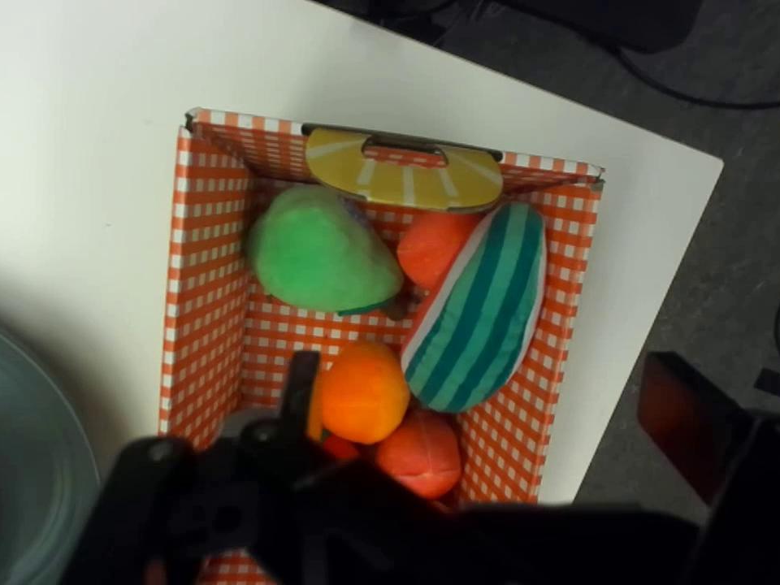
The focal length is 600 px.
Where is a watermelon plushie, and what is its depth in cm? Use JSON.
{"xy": [483, 304], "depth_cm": 26.7}
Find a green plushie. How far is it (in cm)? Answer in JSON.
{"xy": [321, 253], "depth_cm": 28.8}
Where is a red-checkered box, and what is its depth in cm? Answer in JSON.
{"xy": [205, 276], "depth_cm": 27.8}
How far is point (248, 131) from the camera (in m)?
0.247
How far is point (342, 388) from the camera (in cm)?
32.8
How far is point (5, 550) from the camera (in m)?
0.376
